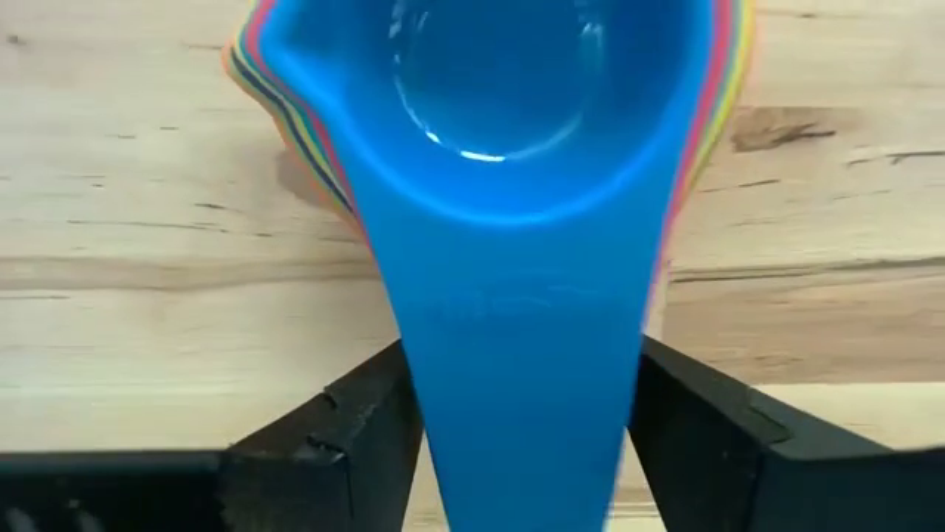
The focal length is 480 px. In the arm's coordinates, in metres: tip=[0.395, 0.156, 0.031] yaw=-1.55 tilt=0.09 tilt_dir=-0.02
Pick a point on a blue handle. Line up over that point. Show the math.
Blue handle: pixel (526, 355)
Where the gripper would land: (527, 348)
Gap right in the image ≈ -0.003 m
Gap up in the image ≈ 0.013 m
Image right, in the arm's axes = (cos(yaw), sin(yaw)) = (cos(-1.55), sin(-1.55)) = (0.021, -1.000)
Image up, in the arm's axes = (-sin(yaw), cos(yaw)) = (1.000, 0.021)
Move = gap right × image right + gap up × image up = -0.003 × (0.021, -1.000) + 0.013 × (1.000, 0.021) = (0.013, 0.003) m
Target = tip + move = (0.395, 0.156) + (0.013, 0.003) = (0.408, 0.159) m
Distance to move = √(0.013² + 0.003²) = 0.013 m
Lined up before the move (within 0.02 m)? 0.013 < 0.02, so yes
